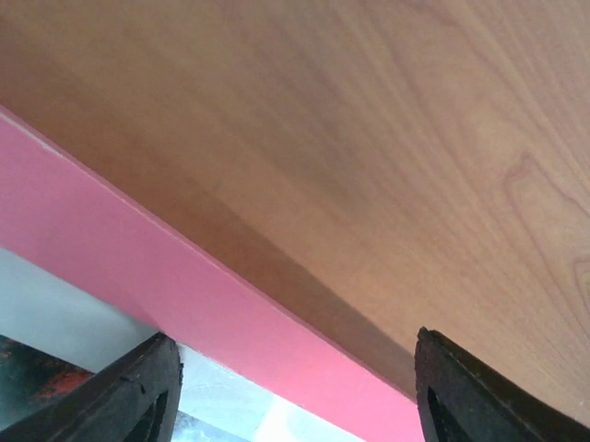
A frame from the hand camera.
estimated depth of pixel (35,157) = 7.0 centimeters.
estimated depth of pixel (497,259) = 16.9 centimeters.
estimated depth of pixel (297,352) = 10.5 centimeters.
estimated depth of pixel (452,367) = 7.3 centimeters.
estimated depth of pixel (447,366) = 7.5 centimeters.
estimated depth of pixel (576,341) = 22.3 centimeters.
